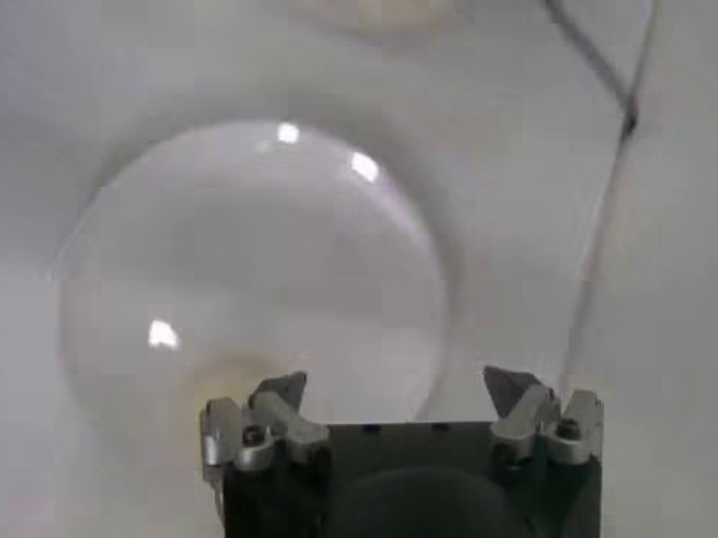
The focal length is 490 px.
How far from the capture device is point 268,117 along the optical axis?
1.423 ft

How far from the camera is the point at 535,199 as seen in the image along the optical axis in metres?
0.474

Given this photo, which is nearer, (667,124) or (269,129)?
(269,129)

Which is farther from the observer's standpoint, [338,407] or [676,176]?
[676,176]

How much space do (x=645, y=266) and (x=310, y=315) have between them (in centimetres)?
34.7

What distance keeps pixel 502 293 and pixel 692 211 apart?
0.762 ft

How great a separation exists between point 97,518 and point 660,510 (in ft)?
1.792

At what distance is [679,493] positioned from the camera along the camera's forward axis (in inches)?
19.44

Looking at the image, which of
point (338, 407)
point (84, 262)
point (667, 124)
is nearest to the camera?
point (84, 262)

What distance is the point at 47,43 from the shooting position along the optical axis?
1.340 ft

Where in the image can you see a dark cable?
(629, 123)

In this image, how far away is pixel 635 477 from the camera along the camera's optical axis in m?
0.486

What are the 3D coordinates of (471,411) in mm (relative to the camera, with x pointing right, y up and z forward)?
(110, -139, 464)

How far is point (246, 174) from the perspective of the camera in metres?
0.417

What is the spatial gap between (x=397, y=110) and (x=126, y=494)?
1.349 ft

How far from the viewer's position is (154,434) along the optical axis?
41.6 centimetres

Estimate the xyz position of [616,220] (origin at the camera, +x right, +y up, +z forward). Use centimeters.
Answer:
(26.7, 5.1, 48.6)

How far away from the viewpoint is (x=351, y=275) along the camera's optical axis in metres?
0.438

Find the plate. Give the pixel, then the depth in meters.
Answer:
(250, 249), 0.425 meters
